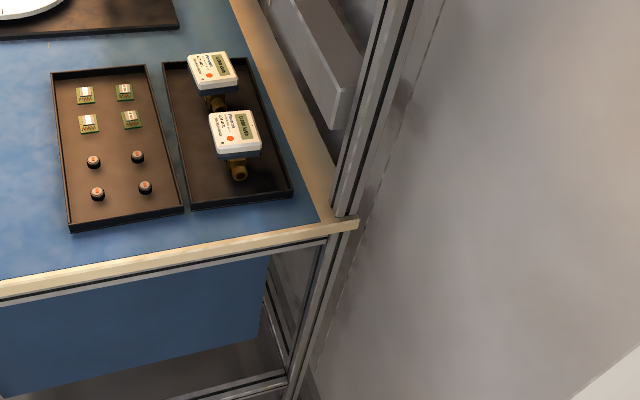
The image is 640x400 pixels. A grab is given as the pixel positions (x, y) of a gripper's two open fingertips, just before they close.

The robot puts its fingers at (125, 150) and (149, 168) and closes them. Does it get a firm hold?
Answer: Yes

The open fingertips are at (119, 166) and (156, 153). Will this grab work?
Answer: Yes

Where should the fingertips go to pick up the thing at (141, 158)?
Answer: [[123, 160], [150, 158]]

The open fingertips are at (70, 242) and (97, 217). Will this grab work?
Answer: Yes

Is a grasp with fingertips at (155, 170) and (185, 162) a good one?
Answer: No

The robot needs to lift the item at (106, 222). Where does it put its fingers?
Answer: [[56, 191], [77, 186]]

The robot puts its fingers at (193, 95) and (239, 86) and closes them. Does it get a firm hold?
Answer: Yes

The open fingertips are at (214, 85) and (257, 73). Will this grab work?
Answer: No

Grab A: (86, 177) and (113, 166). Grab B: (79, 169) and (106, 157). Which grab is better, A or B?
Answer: B

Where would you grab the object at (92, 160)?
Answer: [[74, 172], [112, 157]]

